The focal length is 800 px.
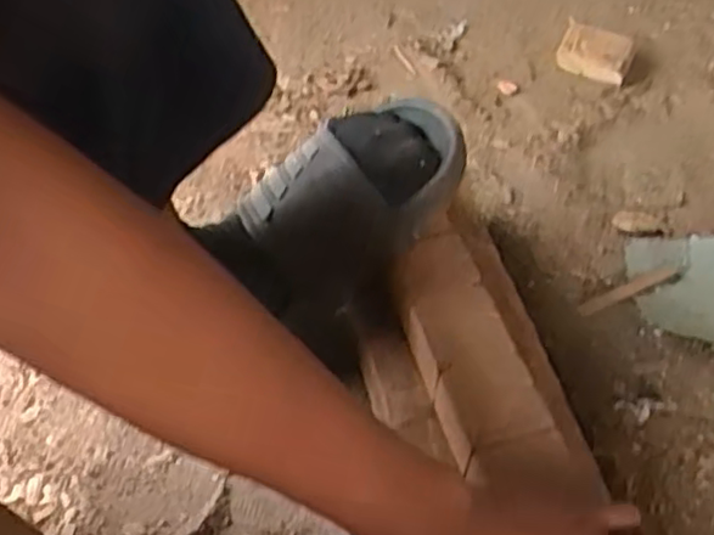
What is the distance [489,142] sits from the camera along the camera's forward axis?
0.72m

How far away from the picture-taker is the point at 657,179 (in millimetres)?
682

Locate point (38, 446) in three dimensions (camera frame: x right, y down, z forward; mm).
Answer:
(-224, 126, 566)

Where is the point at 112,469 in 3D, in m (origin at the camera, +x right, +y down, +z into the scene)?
(-0.167, 0.138, 0.549)

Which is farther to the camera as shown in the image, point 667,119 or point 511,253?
point 667,119

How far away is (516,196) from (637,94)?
18.9cm

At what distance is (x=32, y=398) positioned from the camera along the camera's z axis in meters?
0.60

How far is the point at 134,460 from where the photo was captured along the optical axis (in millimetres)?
551

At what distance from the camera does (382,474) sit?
0.31 metres

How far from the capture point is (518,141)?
2.356 ft

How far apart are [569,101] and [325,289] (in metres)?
0.36

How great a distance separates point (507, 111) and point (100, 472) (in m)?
0.47

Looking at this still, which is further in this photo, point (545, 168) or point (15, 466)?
point (545, 168)

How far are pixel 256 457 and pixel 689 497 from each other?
1.073 ft

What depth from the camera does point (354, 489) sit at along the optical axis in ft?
1.04

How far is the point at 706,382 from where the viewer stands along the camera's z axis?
55.1 cm

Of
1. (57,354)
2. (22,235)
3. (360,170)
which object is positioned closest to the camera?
(22,235)

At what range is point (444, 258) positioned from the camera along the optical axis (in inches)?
19.45

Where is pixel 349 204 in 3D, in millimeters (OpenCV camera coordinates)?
(-4, -38, 485)

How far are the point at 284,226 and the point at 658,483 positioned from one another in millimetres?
291

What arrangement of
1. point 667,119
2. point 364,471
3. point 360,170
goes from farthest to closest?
point 667,119 → point 360,170 → point 364,471

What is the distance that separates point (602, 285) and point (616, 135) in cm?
17.9

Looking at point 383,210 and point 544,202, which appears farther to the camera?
point 544,202
